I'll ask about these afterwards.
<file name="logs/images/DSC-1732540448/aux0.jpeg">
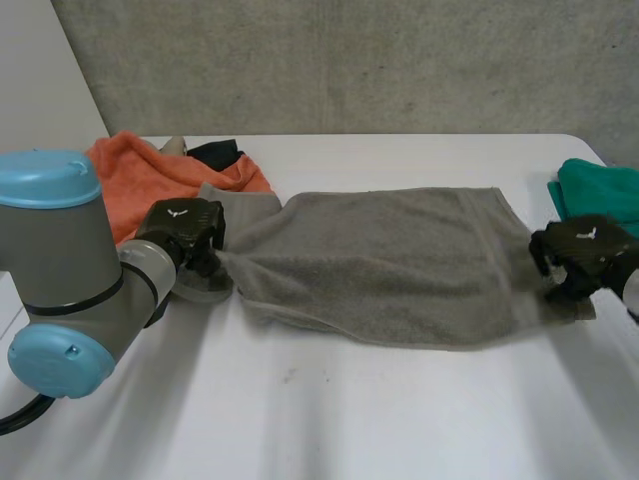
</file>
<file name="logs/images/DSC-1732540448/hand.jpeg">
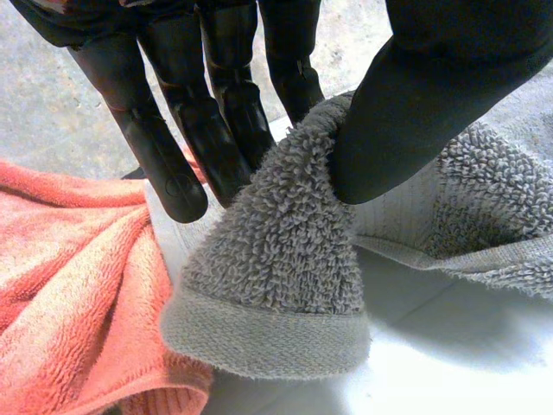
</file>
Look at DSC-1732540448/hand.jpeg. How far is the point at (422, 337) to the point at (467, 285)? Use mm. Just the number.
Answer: 48
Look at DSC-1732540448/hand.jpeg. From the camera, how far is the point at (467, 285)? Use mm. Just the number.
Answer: 211
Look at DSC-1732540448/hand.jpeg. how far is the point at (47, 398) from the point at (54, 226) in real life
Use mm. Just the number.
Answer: 163
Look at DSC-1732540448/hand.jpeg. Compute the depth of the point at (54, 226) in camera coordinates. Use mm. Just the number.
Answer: 271
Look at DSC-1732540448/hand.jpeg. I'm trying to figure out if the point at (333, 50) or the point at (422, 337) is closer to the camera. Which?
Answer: point at (422, 337)
